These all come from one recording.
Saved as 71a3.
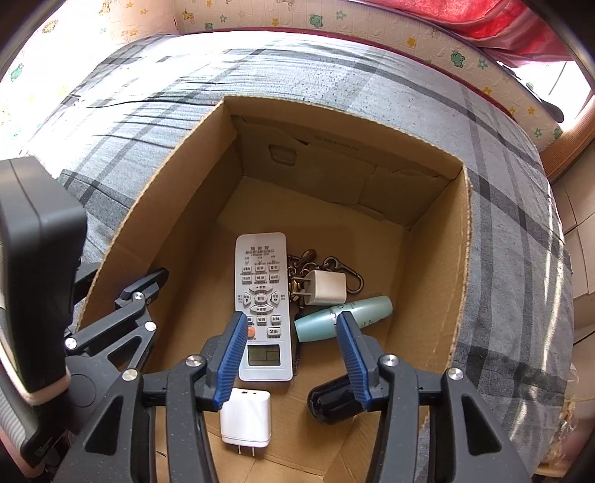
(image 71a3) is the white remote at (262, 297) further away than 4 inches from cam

yep

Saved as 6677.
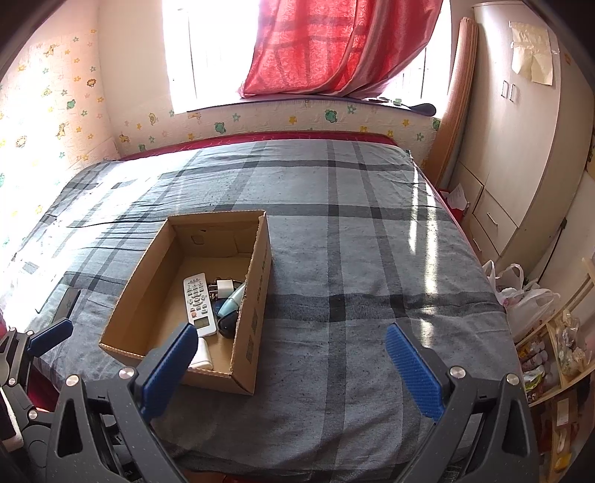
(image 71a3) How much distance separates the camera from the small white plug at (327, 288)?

7.2 inches

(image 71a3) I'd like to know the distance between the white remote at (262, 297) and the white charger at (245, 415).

4.1 inches

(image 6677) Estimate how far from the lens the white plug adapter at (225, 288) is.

15.5 inches

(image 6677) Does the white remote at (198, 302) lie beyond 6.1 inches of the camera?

yep

